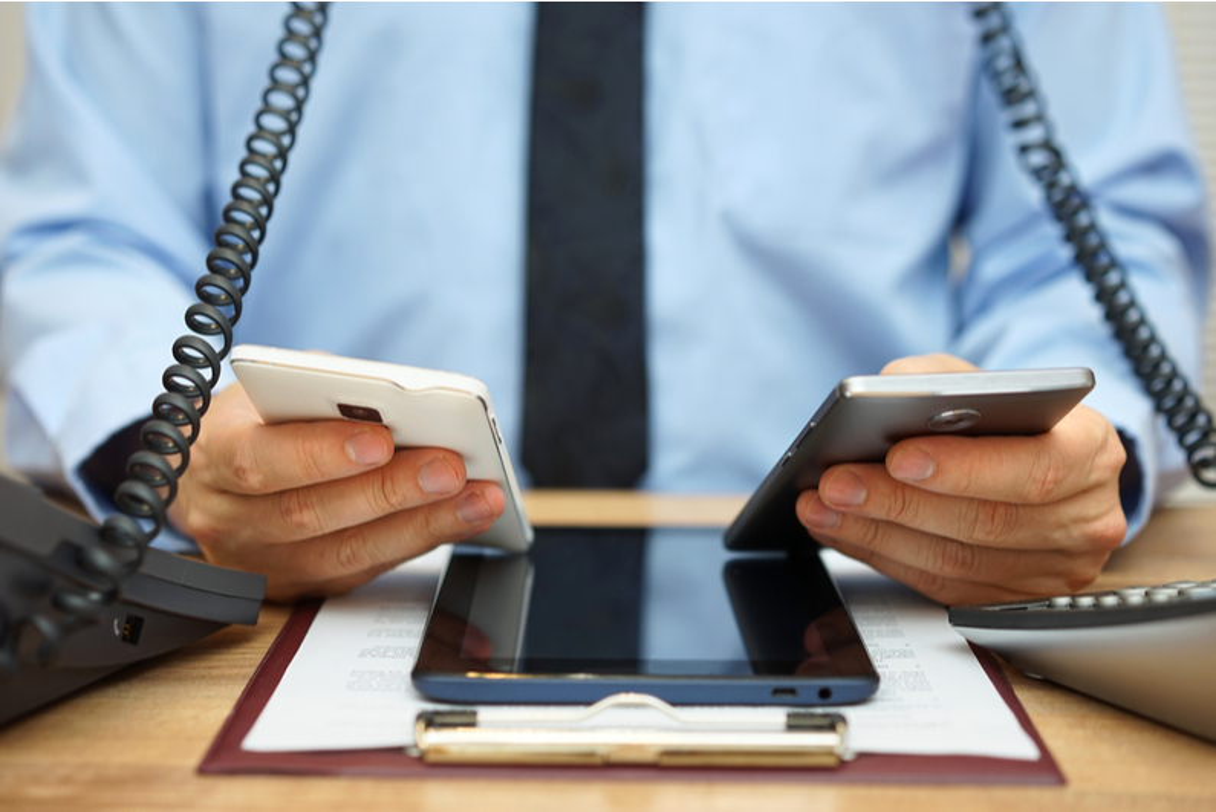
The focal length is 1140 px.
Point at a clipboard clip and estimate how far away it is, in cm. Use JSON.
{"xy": [634, 736], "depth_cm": 29.6}
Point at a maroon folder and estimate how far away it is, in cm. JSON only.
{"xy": [413, 766], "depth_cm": 29.6}
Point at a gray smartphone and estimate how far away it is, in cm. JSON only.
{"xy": [894, 422], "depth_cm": 33.4}
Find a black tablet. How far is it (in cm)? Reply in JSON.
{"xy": [643, 624], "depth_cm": 36.1}
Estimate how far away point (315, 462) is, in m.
0.356
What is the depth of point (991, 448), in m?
0.355
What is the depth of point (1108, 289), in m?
0.512
